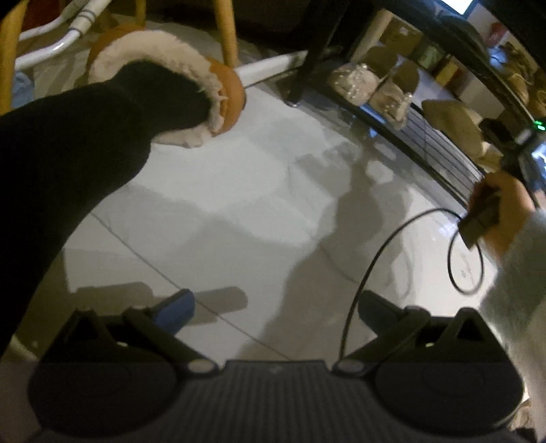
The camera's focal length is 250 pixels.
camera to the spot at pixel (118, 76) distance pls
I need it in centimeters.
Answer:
About 18.8 cm.
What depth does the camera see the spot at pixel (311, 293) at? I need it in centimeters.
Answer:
About 23.8 cm.
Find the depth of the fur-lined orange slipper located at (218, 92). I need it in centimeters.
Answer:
About 24.5 cm.
